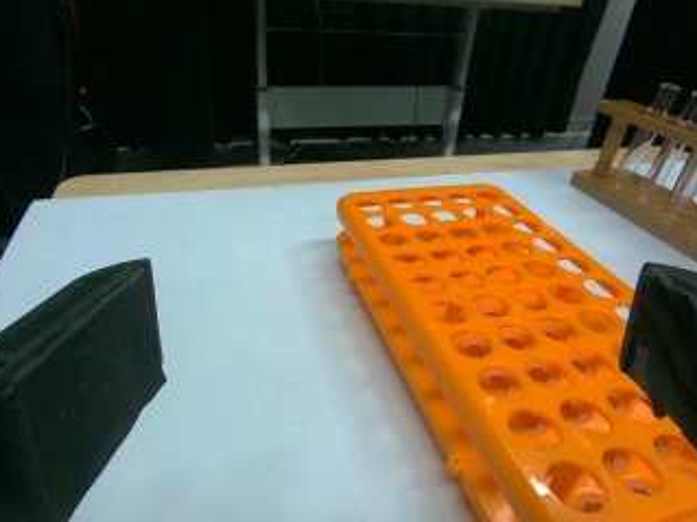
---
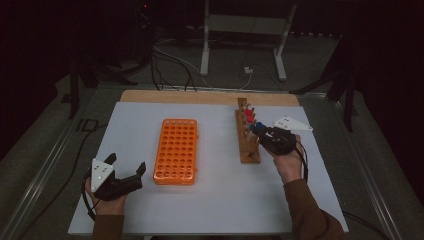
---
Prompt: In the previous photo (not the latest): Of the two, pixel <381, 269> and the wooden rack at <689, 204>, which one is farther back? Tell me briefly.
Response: I think the wooden rack at <689, 204>.

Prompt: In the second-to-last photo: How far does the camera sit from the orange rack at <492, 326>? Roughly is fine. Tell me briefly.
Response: Somewhere near 214 mm.

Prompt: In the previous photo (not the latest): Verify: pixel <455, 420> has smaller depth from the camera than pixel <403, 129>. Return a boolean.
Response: true

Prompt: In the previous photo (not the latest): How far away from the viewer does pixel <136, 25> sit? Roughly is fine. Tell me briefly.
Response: Approximately 1587 mm.

